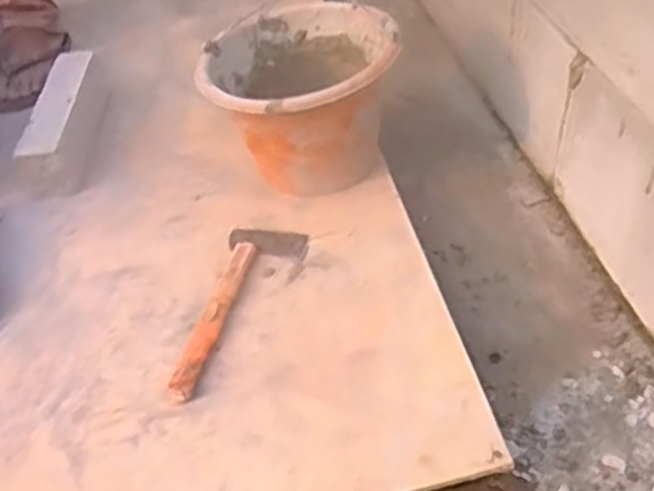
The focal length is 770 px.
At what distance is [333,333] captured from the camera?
81.1 cm

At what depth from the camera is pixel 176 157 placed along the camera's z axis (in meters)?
1.10

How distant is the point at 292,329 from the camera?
83.3cm

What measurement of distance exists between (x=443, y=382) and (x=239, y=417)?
204 millimetres

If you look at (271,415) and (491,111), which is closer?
(271,415)

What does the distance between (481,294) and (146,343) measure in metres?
0.38

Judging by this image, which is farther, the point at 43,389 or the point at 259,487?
the point at 43,389

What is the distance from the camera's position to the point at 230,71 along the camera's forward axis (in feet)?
3.23

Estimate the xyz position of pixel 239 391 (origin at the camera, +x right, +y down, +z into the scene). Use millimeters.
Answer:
(-88, 149, 778)

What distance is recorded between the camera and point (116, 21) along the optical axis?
143.2 cm

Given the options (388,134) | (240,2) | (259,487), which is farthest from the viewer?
(240,2)

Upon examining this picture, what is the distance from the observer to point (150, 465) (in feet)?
2.32

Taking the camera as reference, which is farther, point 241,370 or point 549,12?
point 549,12

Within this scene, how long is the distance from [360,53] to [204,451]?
1.832 feet

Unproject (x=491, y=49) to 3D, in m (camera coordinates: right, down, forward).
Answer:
(0.227, -0.271, 1.066)

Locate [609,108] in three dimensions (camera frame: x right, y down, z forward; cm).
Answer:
(29.2, -14.1, 79.5)

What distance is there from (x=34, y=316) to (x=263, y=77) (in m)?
0.42

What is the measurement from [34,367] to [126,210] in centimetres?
27.8

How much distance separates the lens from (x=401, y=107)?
113.6cm

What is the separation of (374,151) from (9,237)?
481 mm

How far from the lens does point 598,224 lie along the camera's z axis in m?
0.86

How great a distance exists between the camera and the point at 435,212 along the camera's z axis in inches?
39.00

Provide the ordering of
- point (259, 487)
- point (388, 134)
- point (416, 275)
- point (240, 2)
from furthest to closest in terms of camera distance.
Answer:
point (240, 2) > point (388, 134) > point (416, 275) > point (259, 487)
